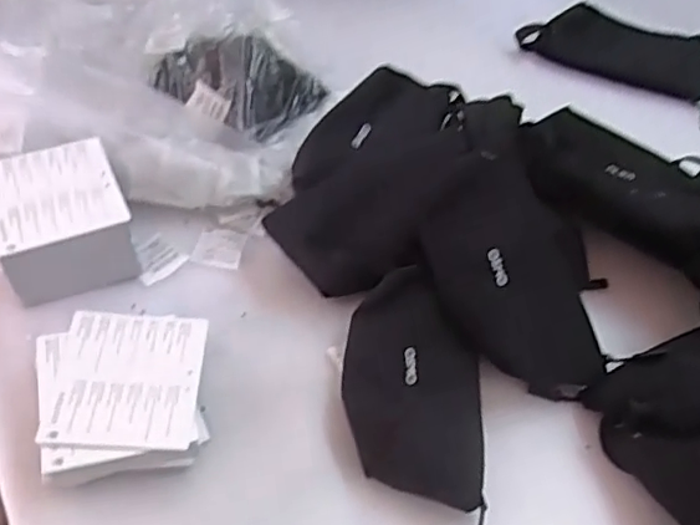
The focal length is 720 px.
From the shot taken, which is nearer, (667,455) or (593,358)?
(667,455)

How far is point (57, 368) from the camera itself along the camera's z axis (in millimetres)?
467

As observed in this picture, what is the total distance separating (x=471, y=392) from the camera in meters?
0.498

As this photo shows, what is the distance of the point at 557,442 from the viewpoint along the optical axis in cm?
49.4

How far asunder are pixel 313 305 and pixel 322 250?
43 millimetres

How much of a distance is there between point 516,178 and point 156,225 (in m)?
0.292

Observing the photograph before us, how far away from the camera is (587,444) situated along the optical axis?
0.499m

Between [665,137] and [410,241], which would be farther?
[665,137]

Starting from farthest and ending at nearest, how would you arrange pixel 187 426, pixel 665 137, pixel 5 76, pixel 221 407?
pixel 665 137, pixel 5 76, pixel 221 407, pixel 187 426

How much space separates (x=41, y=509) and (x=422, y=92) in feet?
1.492

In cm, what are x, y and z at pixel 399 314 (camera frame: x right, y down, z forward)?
(3.6, 3.7, 51.3)

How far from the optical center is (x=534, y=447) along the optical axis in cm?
48.6

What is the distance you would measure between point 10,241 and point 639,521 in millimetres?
460

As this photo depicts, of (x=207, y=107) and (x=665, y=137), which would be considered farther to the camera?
(x=665, y=137)

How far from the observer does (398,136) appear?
2.092 ft

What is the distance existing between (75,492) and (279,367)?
15.4 centimetres

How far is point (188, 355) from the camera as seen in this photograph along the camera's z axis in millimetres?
483

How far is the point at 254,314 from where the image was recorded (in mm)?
547

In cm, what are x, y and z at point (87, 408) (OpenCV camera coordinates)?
(-16.4, 9.1, 44.7)

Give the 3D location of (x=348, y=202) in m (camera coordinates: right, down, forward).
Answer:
(-0.001, -0.047, 0.558)

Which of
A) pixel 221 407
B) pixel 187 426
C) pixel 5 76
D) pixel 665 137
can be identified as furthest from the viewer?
pixel 665 137

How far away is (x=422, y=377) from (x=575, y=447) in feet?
0.386

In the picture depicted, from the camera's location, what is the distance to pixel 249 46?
2.103 feet
